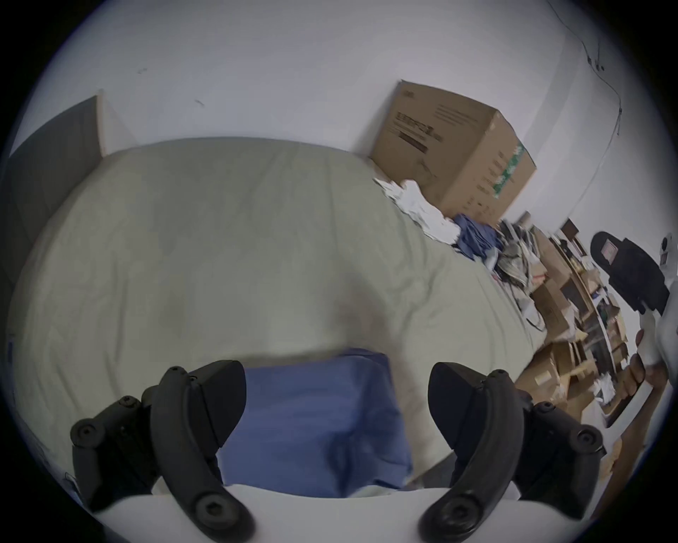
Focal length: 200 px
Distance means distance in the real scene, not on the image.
Going straight from the spot at (457, 223) to the spot at (171, 244) covers 817 millimetres.
Going straight from the spot at (304, 231) to the spot at (226, 244) covers 163 millimetres.
Going straight from the spot at (326, 286) to the spot at (202, 118) covers 976 millimetres.
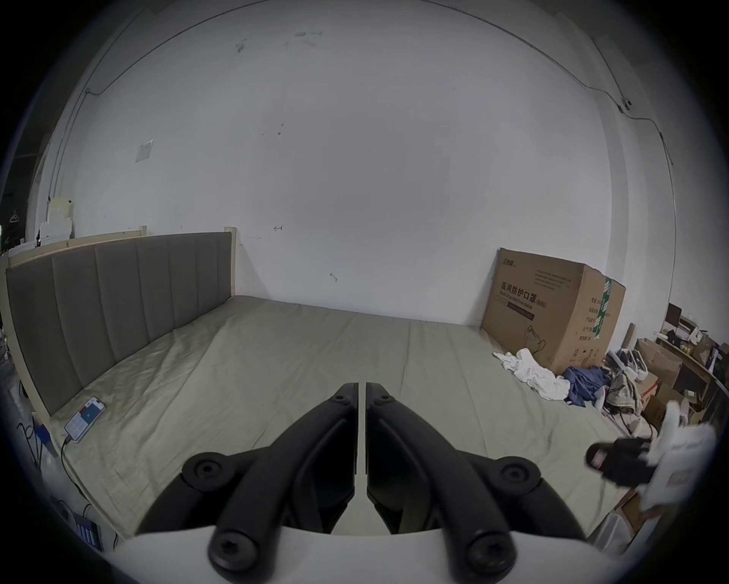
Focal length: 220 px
Going straight from the spot at (199, 229) to the spot at (444, 294) covers 1531 millimetres.
Going straight from the spot at (516, 394) to the spot at (535, 241) covers 1046 millimetres.
Going straight from the spot at (441, 187) to the spot at (520, 168) covers 610 millimetres.
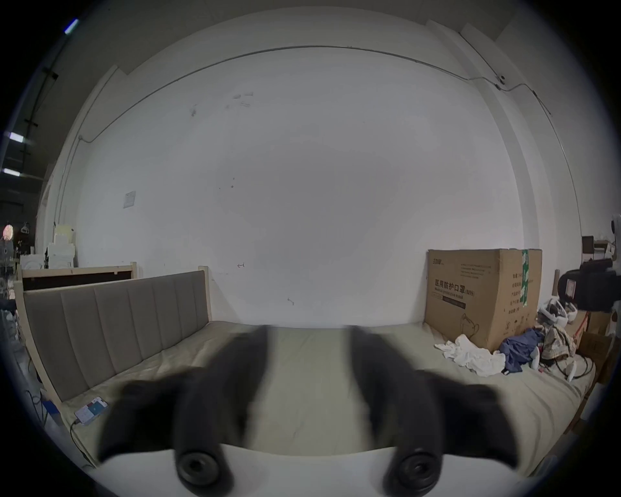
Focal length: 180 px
Going straight from the spot at (167, 360) to the spot at (370, 144) covers 1719 millimetres.
Going straight from the spot at (388, 256) to the spot at (424, 219) covers 379 millimetres.
Going straight from the spot at (267, 97) to the spot at (207, 204) covers 1030 millimetres.
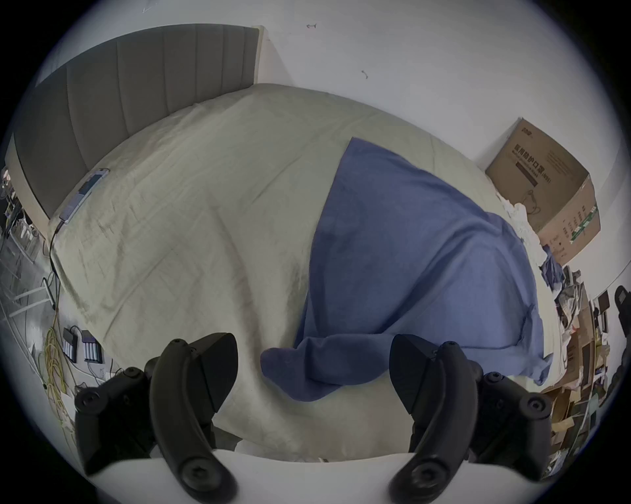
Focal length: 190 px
Going straight from the spot at (392, 239) to the spot at (263, 387) covers 216 millimetres.
Going straight from the spot at (274, 372) to the spot at (251, 155) covers 303 millimetres.
Going straight from the spot at (162, 274) to the spot at (356, 163) covers 340 millimetres.
